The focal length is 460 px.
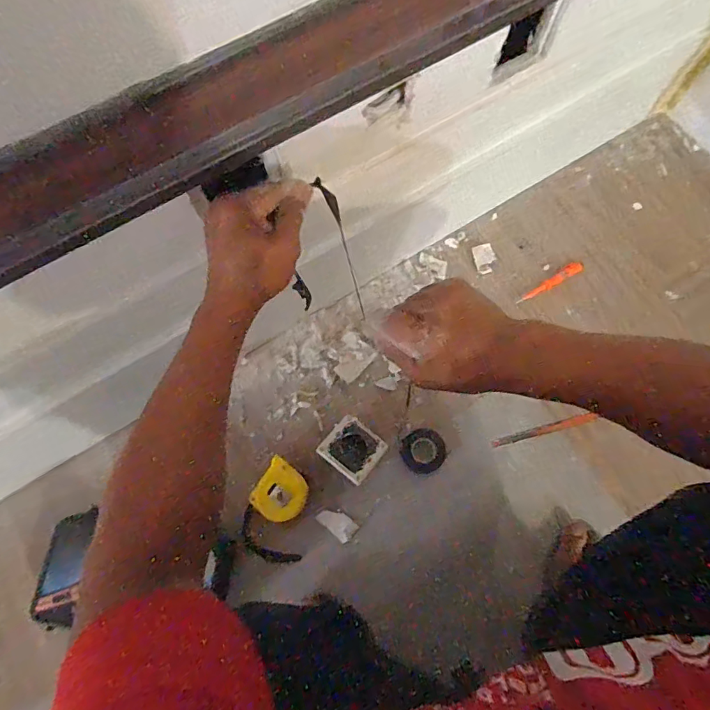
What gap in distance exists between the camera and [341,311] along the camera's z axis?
799 mm

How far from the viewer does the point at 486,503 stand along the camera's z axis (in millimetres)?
696

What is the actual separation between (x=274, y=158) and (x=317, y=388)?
0.38 m

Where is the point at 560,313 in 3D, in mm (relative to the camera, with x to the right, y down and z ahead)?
(342, -68, 771)

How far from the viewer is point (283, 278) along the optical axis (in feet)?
1.33

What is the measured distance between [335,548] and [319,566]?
0.03 meters

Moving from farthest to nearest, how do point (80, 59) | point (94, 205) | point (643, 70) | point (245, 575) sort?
1. point (643, 70)
2. point (245, 575)
3. point (94, 205)
4. point (80, 59)

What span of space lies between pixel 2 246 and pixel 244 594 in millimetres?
494

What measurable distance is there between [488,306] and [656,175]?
2.263ft

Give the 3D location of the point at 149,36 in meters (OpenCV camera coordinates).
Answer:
(-0.189, -0.293, 0.427)

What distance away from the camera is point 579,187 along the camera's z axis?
839mm

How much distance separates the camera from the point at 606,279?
30.63 inches

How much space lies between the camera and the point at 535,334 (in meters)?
0.38

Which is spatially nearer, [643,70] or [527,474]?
[527,474]

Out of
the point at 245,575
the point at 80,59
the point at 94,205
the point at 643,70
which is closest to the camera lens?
the point at 80,59

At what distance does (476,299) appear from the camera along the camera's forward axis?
37.2 centimetres

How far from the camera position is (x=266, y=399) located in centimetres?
74.4

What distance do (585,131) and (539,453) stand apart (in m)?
0.59

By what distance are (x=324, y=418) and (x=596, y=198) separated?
0.62 metres

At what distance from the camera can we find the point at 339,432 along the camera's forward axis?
2.320 feet

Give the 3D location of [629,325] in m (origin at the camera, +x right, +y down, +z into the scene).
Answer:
(0.450, -0.048, 0.762)

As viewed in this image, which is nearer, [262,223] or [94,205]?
[262,223]

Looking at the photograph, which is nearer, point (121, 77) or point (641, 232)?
point (121, 77)
